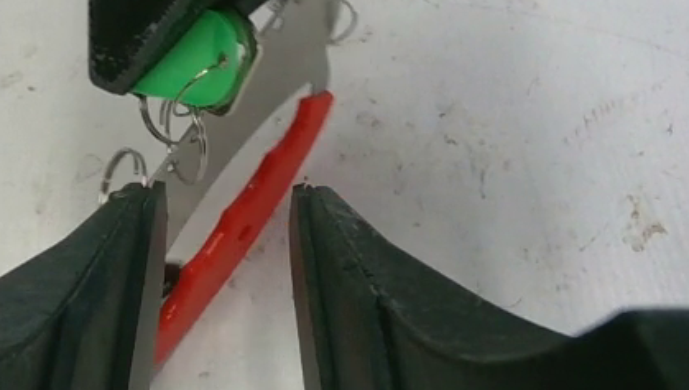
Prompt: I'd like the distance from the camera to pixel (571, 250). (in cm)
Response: about 27.1 cm

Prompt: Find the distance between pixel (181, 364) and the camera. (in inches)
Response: about 9.7 in

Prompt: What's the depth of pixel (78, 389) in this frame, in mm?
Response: about 76 mm

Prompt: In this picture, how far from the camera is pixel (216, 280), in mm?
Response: about 240 mm

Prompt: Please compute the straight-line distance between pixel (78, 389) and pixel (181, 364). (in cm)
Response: about 17.6 cm

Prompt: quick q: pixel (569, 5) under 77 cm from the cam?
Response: yes

